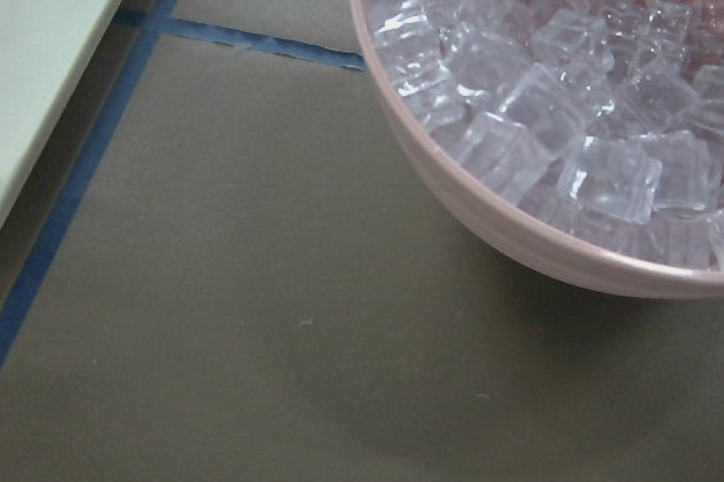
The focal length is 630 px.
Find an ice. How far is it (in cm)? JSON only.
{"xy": [611, 177], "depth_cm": 19.2}
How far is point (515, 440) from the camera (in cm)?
22.9
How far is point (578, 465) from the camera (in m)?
0.226
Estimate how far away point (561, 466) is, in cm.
22.6
